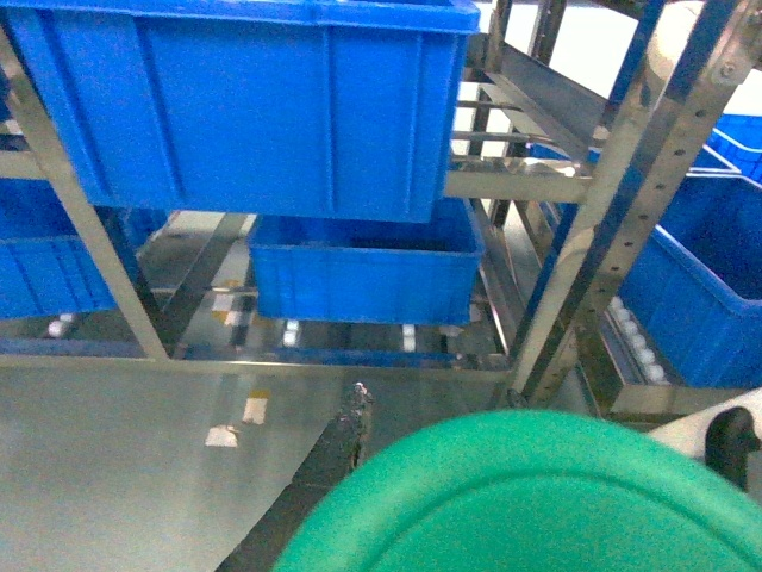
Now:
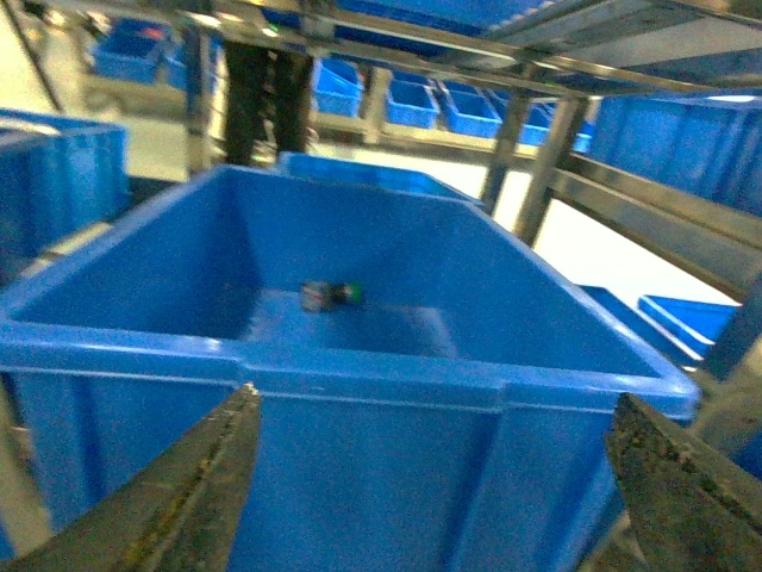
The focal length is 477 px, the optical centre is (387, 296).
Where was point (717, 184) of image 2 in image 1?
out of view
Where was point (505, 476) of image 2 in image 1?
[340, 101]
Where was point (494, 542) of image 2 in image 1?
[353, 169]
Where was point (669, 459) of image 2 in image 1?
on the gripper
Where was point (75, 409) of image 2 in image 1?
[45, 43]
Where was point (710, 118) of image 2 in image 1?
out of view
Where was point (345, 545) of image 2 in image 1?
[247, 168]
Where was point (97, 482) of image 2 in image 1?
[78, 110]
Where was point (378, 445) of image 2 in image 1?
[241, 71]
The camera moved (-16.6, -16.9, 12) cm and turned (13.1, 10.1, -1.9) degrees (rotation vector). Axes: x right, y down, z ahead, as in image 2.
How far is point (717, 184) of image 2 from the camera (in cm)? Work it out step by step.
In image 1: out of view, so can't triangulate
Depth by eye ≈ 77.7 cm
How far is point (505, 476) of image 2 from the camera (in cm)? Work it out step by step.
In image 1: (340, 101)
Lens distortion: small
With the camera's turn undone = (340, 101) rotated by (-13.1, -10.1, 1.9) degrees = (263, 213)
Shift in y = 213 - 476 = -263 px
Pixels from centre = 213 - 296 = -83 px
Depth = (focal length · move down - pixels from centre · move ahead) / shift = (477 · (-16.9) - (-83) · 12) / (-263) = (-8061.3 - (-996)) / (-263) = -7065.3 / (-263) = 26.9 cm
